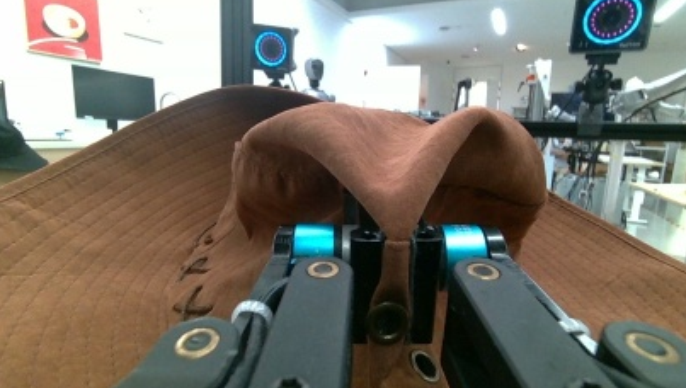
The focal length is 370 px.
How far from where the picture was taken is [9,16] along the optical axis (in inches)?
97.89

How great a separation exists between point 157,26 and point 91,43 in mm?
627

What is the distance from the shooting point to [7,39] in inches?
97.62

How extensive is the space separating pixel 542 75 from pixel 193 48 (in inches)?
123.90

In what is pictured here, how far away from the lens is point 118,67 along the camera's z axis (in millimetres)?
3104

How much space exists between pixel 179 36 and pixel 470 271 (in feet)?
13.507

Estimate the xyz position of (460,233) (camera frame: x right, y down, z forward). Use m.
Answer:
(0.028, 0.010, 0.089)

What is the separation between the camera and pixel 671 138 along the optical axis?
85.6cm

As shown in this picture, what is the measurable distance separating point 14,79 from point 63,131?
0.423 m

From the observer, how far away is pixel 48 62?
2.675 m

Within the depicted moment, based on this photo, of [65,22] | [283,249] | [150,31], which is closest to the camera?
[283,249]

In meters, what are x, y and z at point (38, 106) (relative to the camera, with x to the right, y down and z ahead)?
(-2.173, -0.625, 2.621)

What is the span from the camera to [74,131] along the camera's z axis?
109.59 inches

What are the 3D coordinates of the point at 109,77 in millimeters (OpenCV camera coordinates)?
(-1907, -954, 3007)

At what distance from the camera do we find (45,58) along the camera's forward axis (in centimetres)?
266.2

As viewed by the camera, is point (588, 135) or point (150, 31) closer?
point (588, 135)

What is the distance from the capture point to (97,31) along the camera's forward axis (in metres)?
2.966

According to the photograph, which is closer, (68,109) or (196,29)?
(68,109)

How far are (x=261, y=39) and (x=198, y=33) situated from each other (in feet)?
10.122

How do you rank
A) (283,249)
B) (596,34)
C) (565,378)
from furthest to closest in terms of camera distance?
1. (596,34)
2. (283,249)
3. (565,378)

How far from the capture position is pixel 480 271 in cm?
7.6

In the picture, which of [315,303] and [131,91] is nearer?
[315,303]

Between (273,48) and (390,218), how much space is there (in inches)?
44.70
